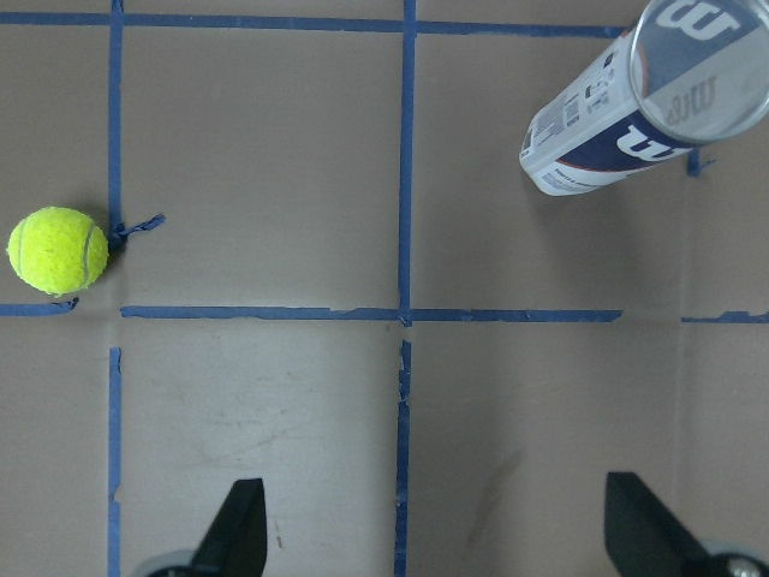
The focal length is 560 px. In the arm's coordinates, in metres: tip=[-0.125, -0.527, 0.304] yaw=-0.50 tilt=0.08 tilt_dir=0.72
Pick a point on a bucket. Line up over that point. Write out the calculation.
Bucket: pixel (624, 120)
Going straight down, the gripper lands at: (393, 347)
Error right in the picture ≈ 0.118 m
Error up in the picture ≈ 0.142 m
Picture right, in the arm's axes = (cos(yaw), sin(yaw)) = (cos(-0.50), sin(-0.50)) = (0.878, -0.479)
Picture up, in the arm's axes = (-sin(yaw), cos(yaw)) = (0.479, 0.878)
Move = error right × picture right + error up × picture up = 0.118 × (0.878, -0.479) + 0.142 × (0.479, 0.878) = (0.172, 0.068) m
Target = tip + move = (-0.125, -0.527) + (0.172, 0.068) = (0.047, -0.459) m
Distance to move = √(0.172² + 0.068²) = 0.185 m
Lined up before the move (within 0.02 m)? 0.185 ≥ 0.02, so no
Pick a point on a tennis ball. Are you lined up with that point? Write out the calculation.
Tennis ball: pixel (57, 251)
Going straight down, the gripper lands at: (393, 347)
Error right in the picture ≈ -0.245 m
Error up in the picture ≈ 0.081 m
Picture right, in the arm's axes = (cos(yaw), sin(yaw)) = (cos(-0.50), sin(-0.50)) = (0.878, -0.479)
Picture up, in the arm's axes = (-sin(yaw), cos(yaw)) = (0.479, 0.878)
Move = error right × picture right + error up × picture up = -0.245 × (0.878, -0.479) + 0.081 × (0.479, 0.878) = (-0.176, 0.188) m
Target = tip + move = (-0.125, -0.527) + (-0.176, 0.188) = (-0.301, -0.339) m
Distance to move = √((-0.176)² + 0.188²) = 0.258 m
Lined up (within 0.02 m)? 0.258 ≥ 0.02, so no
